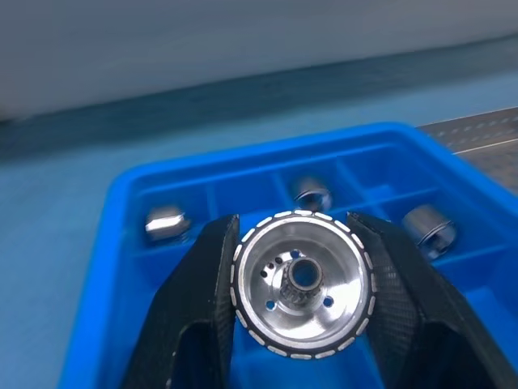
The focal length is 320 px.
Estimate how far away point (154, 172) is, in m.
0.219
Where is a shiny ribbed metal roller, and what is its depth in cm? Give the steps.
Position in the image: (303, 283)
Edge pixels: (303, 210), (303, 358)
Span in the image = 358 - 210 = 148 px
Actual span ~ 3.8 cm
Distance = focal length * actual span / span in the image = 320 * 3.8 / 148 = 8.2 cm
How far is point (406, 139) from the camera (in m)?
0.247
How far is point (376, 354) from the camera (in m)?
0.077
